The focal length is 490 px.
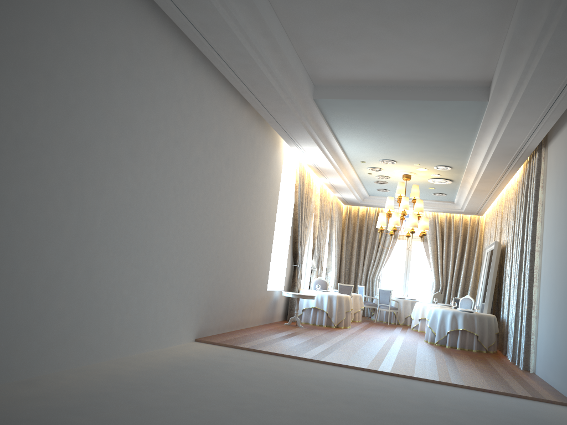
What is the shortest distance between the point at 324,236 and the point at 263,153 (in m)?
6.07

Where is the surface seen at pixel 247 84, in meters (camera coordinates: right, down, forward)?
(-0.56, -2.01, 7.71)

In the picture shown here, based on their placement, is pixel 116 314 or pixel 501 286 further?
pixel 501 286

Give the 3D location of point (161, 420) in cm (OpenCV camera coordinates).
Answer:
(-94, 161, 379)

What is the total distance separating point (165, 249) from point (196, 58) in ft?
9.06

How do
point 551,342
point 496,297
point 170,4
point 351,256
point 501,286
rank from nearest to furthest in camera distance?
point 170,4
point 551,342
point 501,286
point 496,297
point 351,256

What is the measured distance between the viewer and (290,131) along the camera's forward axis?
9.98 metres

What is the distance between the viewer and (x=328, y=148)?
11.4 m

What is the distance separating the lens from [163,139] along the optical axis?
6383 millimetres

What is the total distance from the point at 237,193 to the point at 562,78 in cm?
535

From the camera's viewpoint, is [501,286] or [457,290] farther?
[457,290]

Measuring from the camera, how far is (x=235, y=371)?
5904 millimetres

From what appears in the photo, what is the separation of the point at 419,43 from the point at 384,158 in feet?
18.2

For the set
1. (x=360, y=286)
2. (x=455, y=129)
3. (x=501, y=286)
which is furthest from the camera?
(x=360, y=286)

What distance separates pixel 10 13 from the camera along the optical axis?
13.1 ft

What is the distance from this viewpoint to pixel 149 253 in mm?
6305

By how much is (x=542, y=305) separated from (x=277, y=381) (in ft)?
17.5

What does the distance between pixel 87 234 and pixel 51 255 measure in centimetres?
52

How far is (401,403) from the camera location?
532 centimetres

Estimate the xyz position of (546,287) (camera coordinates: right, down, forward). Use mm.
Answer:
(4464, 1275, 8342)

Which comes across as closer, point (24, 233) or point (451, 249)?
point (24, 233)

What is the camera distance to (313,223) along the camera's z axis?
14984 mm

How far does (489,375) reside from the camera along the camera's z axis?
777 cm
